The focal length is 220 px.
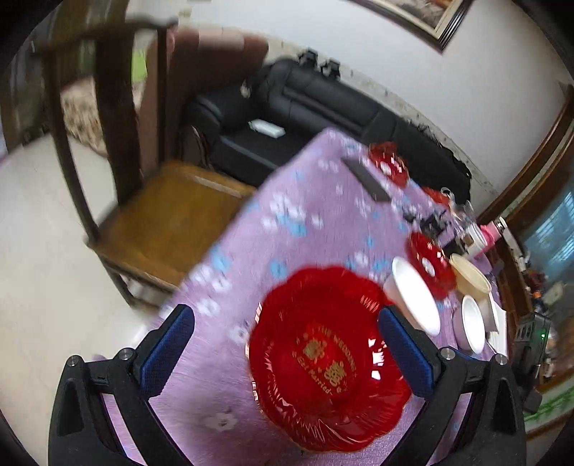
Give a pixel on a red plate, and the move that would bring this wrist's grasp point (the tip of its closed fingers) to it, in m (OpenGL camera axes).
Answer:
(323, 376), offset (0.039, -0.107, -0.067)

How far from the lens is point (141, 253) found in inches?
18.02

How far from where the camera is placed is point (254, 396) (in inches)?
6.40

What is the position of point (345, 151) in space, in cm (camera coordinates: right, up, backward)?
(16.5, 25.2, -56.1)

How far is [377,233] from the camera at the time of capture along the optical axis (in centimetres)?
39.5

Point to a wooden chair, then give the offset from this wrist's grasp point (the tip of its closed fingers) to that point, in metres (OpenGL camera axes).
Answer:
[161,215], offset (-0.348, 0.108, -0.412)

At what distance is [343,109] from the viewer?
4.023ft

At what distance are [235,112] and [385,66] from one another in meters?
1.144

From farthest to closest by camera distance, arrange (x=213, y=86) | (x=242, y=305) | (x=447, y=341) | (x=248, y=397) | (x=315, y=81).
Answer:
(x=315, y=81)
(x=213, y=86)
(x=447, y=341)
(x=242, y=305)
(x=248, y=397)

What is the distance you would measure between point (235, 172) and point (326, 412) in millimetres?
1139

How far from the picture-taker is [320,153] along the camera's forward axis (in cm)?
48.0

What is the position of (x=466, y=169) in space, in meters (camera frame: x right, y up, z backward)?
(1.473, 0.588, -1.268)

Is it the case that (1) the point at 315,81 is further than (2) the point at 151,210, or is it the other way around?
(1) the point at 315,81

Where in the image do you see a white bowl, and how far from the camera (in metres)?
[412,297], 0.312 metres

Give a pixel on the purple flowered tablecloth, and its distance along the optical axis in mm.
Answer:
(272, 222), 296 mm

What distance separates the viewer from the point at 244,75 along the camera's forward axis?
1.204 meters

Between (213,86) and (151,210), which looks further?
(213,86)

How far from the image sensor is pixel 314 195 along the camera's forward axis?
0.372 m

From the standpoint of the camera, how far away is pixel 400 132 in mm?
1229

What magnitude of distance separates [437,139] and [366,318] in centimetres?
179.0

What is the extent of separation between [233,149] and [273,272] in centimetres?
97.3
